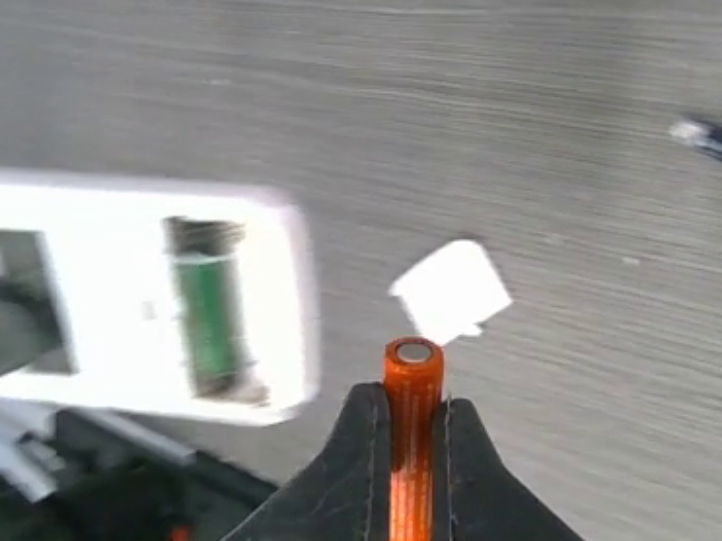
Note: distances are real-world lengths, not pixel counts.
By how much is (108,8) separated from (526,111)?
0.274 m

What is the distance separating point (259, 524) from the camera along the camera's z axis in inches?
3.38

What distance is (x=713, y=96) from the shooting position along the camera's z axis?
30.6cm

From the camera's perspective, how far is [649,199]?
1.072 feet

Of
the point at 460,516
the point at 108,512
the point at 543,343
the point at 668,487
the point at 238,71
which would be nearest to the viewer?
the point at 460,516

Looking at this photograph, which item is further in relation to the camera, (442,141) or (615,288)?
(442,141)

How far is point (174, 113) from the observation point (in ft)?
1.586

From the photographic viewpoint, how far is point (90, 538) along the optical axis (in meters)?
0.474

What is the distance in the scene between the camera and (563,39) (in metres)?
0.338

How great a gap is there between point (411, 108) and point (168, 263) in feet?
0.749

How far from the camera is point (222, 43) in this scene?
17.83 inches

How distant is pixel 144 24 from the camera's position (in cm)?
48.6

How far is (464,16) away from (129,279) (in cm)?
23.2

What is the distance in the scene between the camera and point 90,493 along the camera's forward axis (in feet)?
1.650

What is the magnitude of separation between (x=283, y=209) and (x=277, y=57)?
0.903ft

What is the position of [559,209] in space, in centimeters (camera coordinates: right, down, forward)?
(8.4, -2.6, 35.1)

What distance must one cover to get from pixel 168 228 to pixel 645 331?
0.224 meters

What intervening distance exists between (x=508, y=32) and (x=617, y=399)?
161 mm

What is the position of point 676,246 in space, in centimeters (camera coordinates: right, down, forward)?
(12.5, -1.0, 32.3)

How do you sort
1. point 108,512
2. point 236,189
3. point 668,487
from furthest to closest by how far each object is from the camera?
point 108,512, point 668,487, point 236,189

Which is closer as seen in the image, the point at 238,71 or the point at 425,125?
the point at 425,125

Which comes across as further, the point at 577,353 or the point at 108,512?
the point at 108,512

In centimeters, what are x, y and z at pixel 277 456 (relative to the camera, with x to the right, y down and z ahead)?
(-4.6, 10.6, 47.9)
